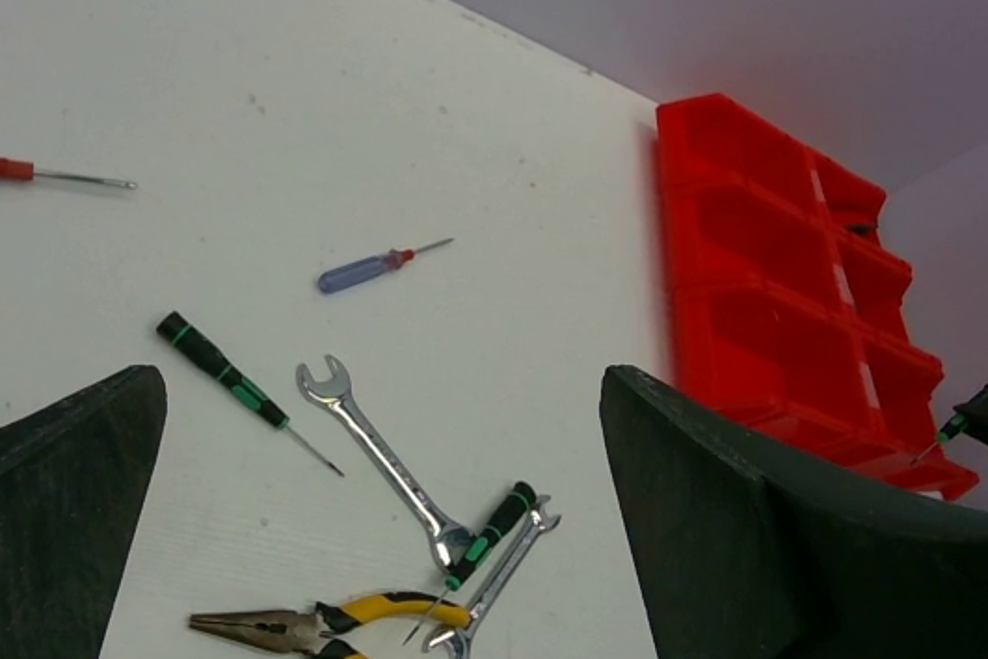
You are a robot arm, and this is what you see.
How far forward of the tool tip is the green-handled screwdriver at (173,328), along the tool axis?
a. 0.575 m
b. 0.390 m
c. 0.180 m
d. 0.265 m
c
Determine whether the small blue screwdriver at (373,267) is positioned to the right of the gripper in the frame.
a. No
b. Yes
a
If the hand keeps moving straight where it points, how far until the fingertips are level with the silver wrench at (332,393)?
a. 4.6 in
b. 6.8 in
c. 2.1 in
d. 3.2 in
b
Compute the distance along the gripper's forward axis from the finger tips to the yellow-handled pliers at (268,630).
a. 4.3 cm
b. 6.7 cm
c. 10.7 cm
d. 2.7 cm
d
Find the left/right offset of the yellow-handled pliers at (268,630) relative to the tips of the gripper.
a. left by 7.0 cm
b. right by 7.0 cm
a
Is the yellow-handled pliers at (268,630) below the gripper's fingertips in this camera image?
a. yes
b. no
a
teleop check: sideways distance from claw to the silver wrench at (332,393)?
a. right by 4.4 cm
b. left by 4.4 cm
b
